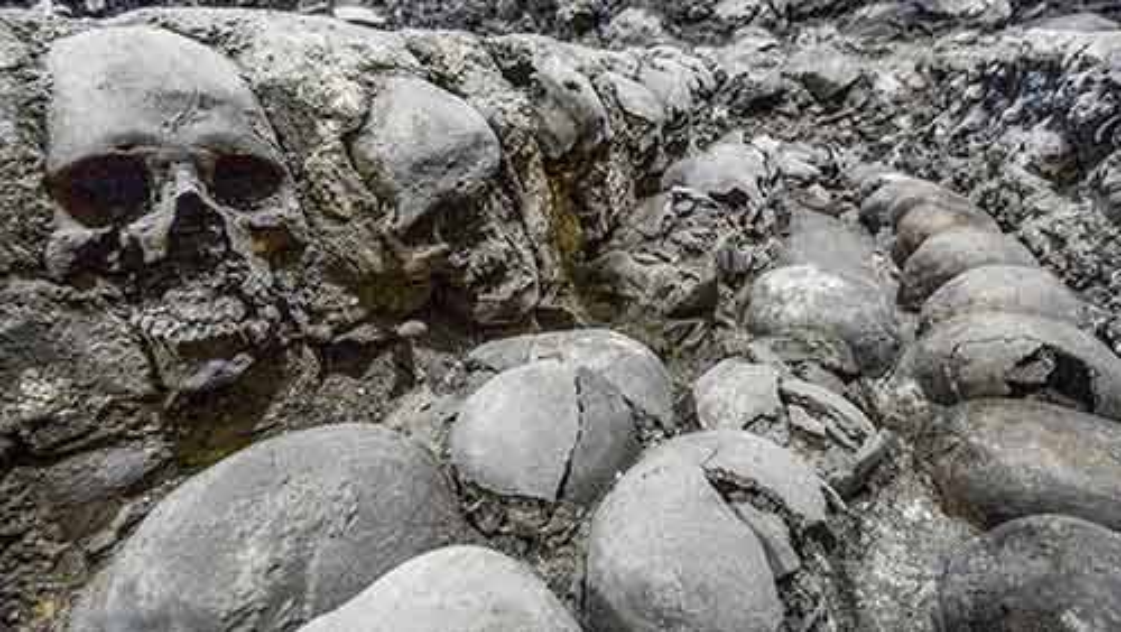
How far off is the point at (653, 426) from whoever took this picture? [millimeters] 446 millimeters.
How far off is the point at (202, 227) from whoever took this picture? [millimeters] 388 millimeters.
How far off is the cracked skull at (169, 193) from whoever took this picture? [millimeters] 373 millimeters.
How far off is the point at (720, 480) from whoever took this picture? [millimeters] 375 millimeters.
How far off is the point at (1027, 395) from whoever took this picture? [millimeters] 498 millimeters.
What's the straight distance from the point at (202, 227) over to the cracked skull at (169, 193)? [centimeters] 2.4 centimeters.
